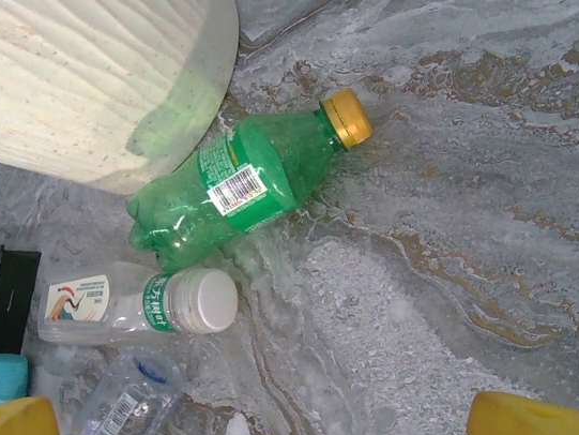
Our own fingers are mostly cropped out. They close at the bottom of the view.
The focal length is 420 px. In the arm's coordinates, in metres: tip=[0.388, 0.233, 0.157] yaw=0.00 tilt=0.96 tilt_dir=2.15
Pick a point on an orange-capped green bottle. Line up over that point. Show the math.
Orange-capped green bottle: at (237, 188)
Where the gripper would land: (443, 400)
Error right in the picture ≈ -0.076 m
Error up in the picture ≈ 0.114 m
Picture right, in the arm's axes = (cos(yaw), sin(yaw)) = (cos(0.00), sin(0.00)) = (1.000, 0.000)
Picture up, in the arm's axes = (-sin(yaw), cos(yaw)) = (0.000, 1.000)
Move = error right * picture right + error up * picture up = -0.076 * (1.000, 0.000) + 0.114 * (0.000, 1.000) = (-0.076, 0.114) m
New position = tip + move = (0.388, 0.233) + (-0.076, 0.114) = (0.312, 0.347) m
Length of the move = sqrt((-0.076)^2 + 0.114^2) = 0.137 m
Lined up to begin with (within 0.02 m)? 0.137 >= 0.02, so no
